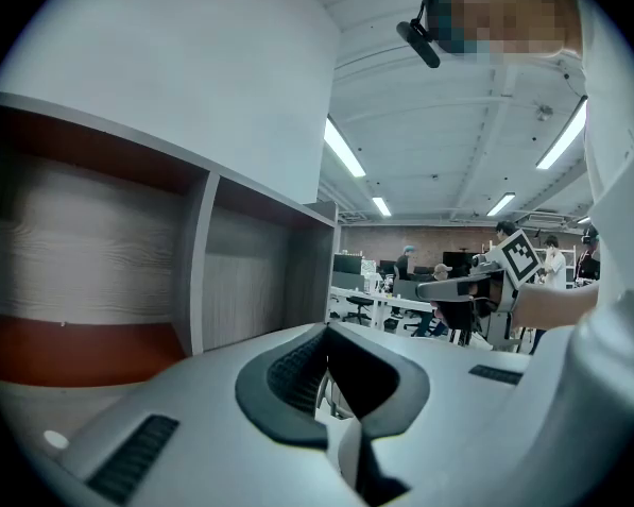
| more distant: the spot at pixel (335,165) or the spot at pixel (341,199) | spot at pixel (341,199) |
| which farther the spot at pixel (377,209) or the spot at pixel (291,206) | spot at pixel (377,209) |
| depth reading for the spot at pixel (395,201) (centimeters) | 354 |
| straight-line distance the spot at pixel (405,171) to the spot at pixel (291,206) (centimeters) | 296 |
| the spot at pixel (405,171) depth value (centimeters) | 237 |
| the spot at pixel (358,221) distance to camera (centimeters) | 445 |
